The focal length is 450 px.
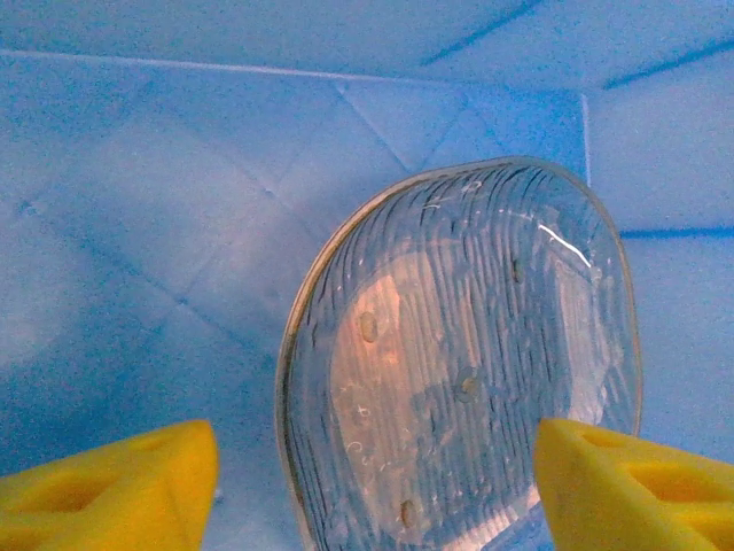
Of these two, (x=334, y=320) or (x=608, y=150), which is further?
(x=608, y=150)

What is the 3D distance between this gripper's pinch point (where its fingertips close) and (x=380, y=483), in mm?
50

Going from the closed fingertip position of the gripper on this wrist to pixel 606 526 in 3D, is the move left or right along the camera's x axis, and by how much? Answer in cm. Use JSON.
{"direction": "right", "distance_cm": 3.5}

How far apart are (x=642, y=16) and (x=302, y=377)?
4.97 inches

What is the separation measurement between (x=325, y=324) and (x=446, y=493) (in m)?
0.07

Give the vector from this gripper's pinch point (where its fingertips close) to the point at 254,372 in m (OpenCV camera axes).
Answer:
(-0.031, -0.009, 0.024)

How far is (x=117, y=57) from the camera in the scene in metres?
0.10

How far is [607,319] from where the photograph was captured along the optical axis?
0.571ft

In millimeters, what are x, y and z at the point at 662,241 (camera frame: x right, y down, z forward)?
(111, -12, 168)

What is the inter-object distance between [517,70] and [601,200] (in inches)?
2.92

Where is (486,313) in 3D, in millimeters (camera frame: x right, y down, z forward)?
(41, 13, 154)

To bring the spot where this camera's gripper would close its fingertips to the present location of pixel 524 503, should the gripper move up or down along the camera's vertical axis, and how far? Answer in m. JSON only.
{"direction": "down", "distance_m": 0.051}

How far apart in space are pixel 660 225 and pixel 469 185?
8.0 cm

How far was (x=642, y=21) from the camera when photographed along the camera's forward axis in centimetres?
11.3

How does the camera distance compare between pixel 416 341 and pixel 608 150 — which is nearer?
pixel 416 341

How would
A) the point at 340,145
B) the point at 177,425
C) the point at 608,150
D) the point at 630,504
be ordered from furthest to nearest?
the point at 608,150
the point at 340,145
the point at 177,425
the point at 630,504

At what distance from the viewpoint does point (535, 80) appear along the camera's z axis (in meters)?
0.15

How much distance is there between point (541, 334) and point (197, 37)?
144 millimetres

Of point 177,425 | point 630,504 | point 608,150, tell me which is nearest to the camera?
point 630,504

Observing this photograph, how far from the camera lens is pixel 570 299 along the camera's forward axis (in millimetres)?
171

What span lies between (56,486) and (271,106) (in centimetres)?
9.2

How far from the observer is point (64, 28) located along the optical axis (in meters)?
0.08

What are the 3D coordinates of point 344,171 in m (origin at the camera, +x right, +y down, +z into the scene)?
(-0.007, -0.029, 0.128)

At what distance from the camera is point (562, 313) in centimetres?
17.1

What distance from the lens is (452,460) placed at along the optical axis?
5.89 inches

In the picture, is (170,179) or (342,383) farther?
(342,383)

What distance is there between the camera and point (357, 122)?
5.08 inches
